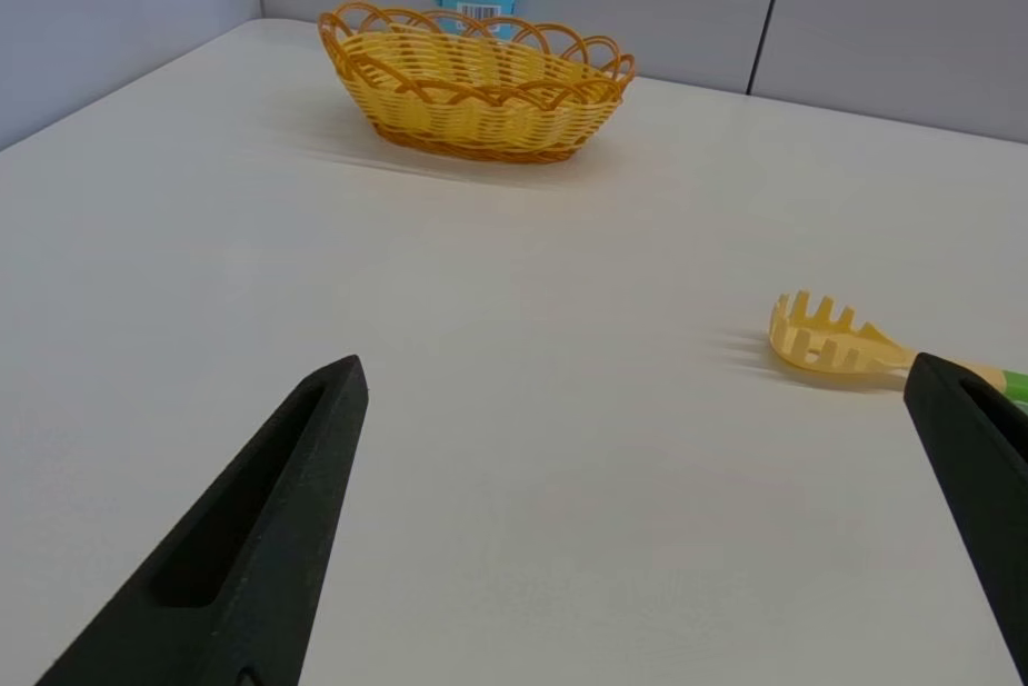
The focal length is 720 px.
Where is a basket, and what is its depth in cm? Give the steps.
Position in the image: (475, 96)
Edges: (335, 69), (619, 103)
Size in pixels = sqrt((619 - 335)^2 + (103 - 69)^2) = 286 px
Physical size ≈ 15.8 cm
Distance = focal length * physical size / size in pixels = 720 * 15.8 / 286 = 39.8 cm
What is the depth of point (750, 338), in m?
0.32
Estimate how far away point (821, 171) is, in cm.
48.3
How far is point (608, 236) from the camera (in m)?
0.37
